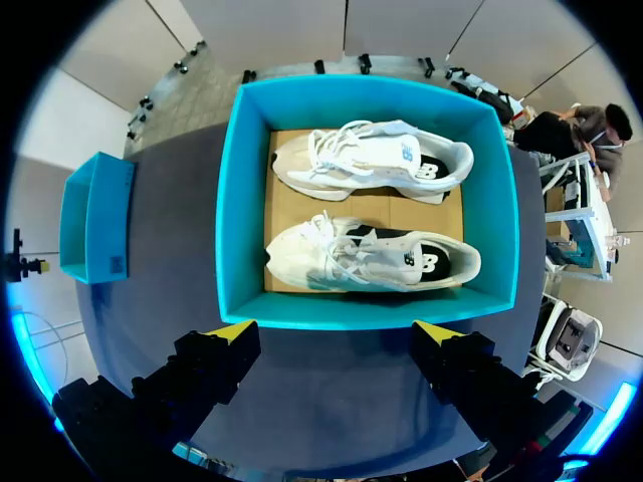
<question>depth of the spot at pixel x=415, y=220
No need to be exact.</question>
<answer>0.34 m</answer>
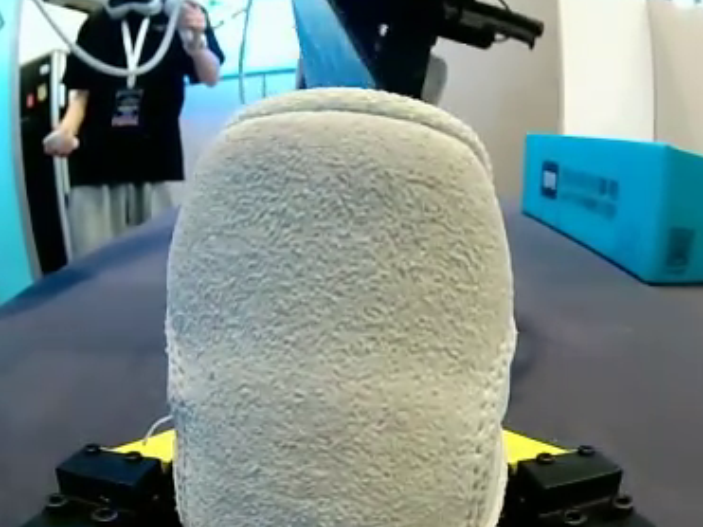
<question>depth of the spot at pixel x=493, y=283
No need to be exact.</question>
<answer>0.07 m</answer>
